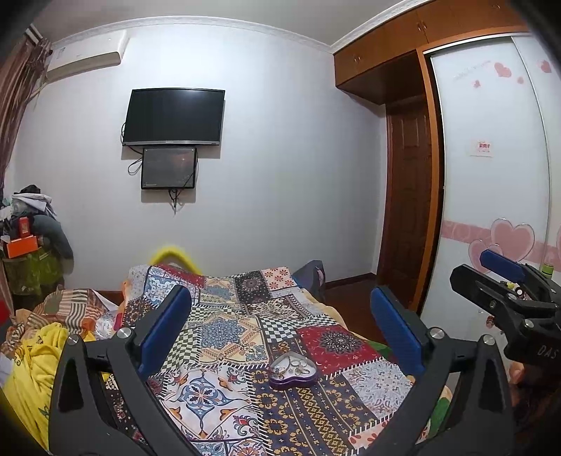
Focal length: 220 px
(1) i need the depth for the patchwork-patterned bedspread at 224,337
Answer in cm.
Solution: about 49.6 centimetres
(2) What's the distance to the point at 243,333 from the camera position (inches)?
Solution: about 20.4 inches
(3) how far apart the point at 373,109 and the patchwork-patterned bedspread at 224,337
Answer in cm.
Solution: about 250.6 centimetres
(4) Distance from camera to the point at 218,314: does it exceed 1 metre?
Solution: no
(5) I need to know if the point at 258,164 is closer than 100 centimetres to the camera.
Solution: no
